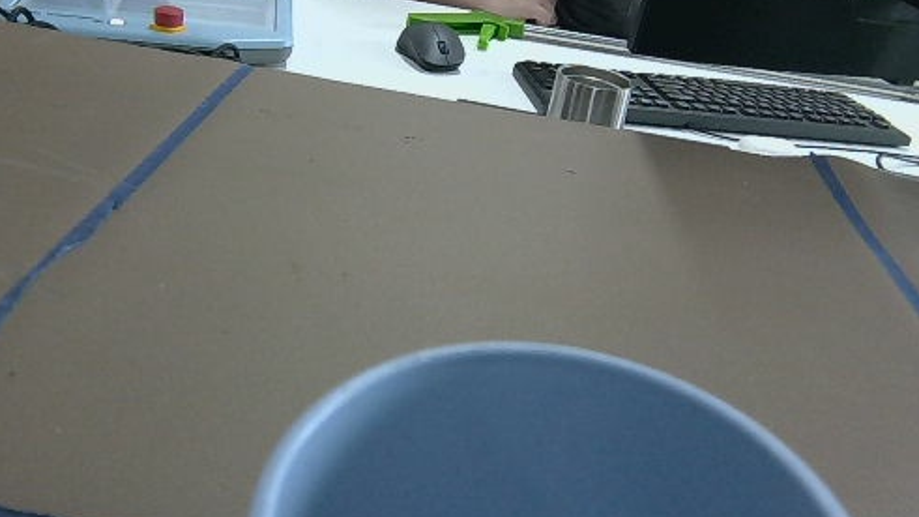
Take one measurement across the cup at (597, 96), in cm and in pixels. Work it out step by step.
Physical span ≈ 5.6 cm
Endpoints: (552, 89), (628, 101)
Apparent span = √((628 - 552)² + (101 - 89)²) = 77 px
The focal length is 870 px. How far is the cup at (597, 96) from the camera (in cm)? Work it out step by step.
Distance from the camera = focal length · physical span / apparent span = 870 · 5.6 / 77 = 63.3 cm
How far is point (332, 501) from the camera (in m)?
0.154
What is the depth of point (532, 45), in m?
1.141
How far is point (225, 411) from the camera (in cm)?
29.6
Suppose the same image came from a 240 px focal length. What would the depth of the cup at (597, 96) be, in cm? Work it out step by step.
Distance from the camera = focal length · physical span / apparent span = 240 · 5.6 / 77 = 17.5 cm
